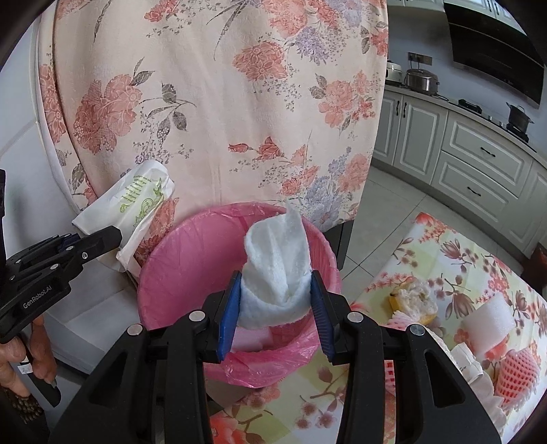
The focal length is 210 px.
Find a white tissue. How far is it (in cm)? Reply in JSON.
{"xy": [276, 279], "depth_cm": 10.5}
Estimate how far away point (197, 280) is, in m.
0.34
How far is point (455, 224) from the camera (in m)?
1.14
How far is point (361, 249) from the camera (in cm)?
109.4
